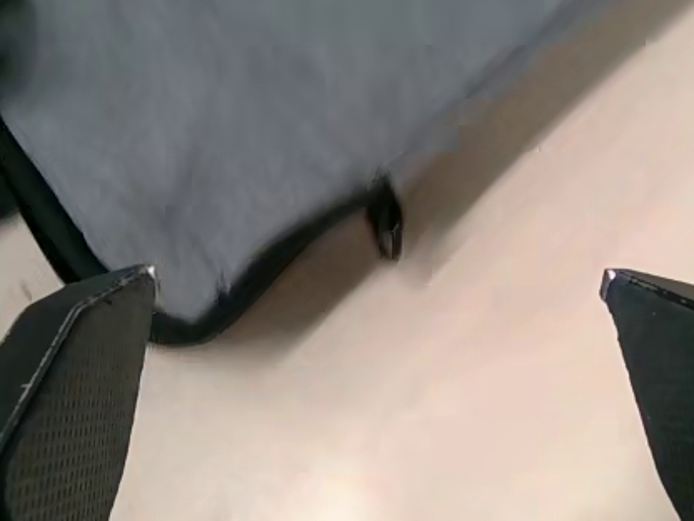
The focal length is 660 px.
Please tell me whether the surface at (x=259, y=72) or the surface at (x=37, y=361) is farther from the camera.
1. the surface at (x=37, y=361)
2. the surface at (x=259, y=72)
2

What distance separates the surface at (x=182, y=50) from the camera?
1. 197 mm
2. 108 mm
1

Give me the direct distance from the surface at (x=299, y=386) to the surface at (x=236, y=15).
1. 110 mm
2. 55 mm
1

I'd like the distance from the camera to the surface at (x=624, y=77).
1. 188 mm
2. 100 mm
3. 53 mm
1

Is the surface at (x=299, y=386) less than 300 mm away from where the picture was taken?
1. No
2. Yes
2

